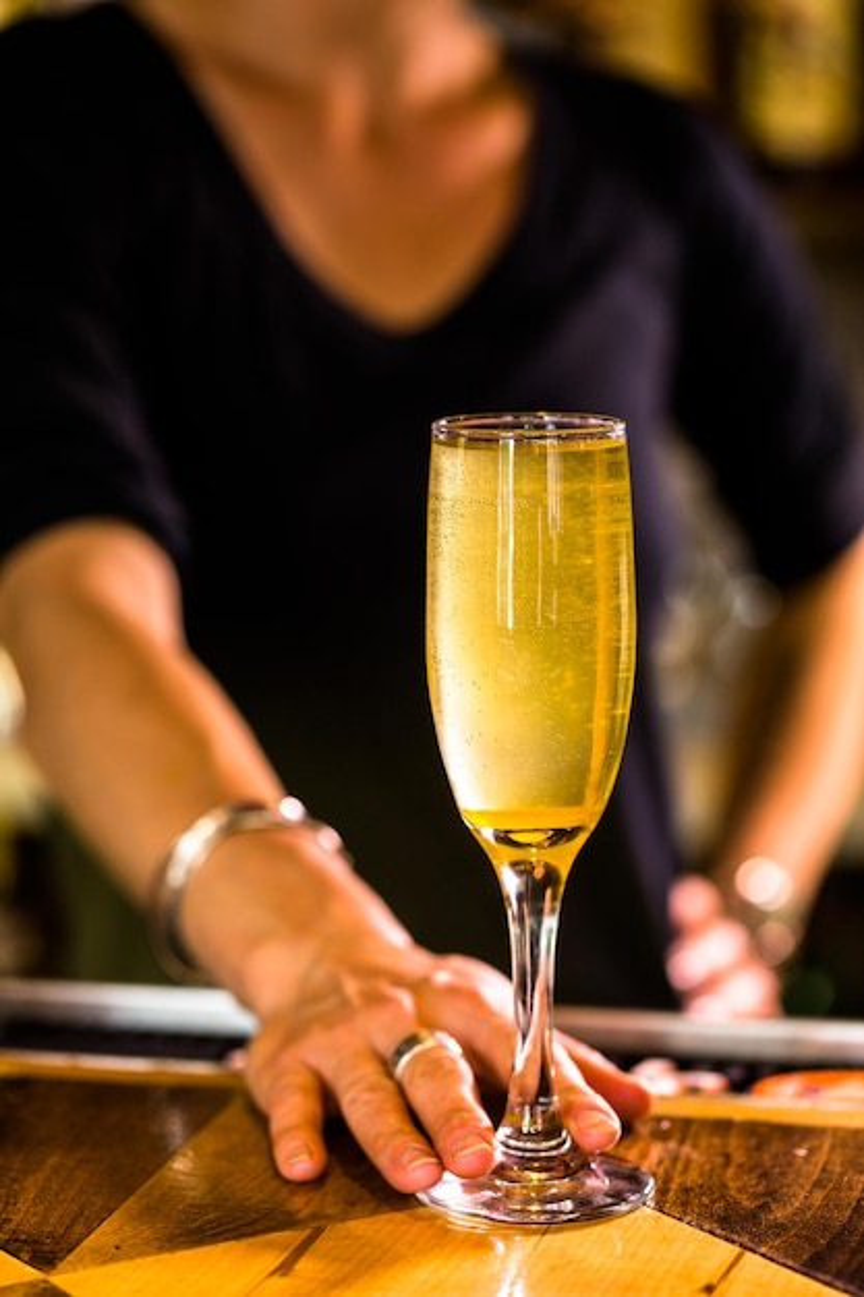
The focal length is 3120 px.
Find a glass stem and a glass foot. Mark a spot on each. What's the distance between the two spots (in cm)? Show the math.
Glass stem: pixel (535, 1020), depth ≈ 79.8 cm
Glass foot: pixel (543, 1194), depth ≈ 79.1 cm
Offset in the image plane ≈ 4.3 cm
Depth offset = 79.8 - 79.1 = 0.7 cm
Distance = sqrt(offset in the image plane^2 + depth offset^2) = sqrt(4.3^2 + 0.7^2) = 4.4 cm
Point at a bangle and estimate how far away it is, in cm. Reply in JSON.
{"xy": [197, 856], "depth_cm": 93.8}
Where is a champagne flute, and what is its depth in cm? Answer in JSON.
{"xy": [533, 736], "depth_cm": 78.2}
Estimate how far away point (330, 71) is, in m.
1.299
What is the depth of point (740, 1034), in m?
0.964
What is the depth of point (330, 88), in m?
1.296
